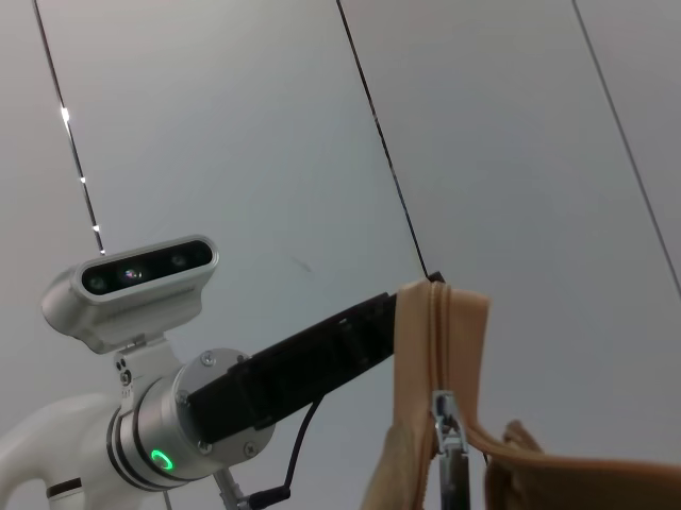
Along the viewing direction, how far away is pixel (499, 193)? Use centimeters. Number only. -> 76.5
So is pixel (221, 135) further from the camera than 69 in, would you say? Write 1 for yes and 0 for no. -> 0
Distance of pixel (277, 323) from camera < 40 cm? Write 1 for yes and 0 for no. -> 0
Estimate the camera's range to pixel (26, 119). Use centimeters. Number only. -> 77.3
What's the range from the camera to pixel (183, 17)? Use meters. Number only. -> 0.858
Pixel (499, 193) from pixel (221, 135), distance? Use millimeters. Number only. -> 364
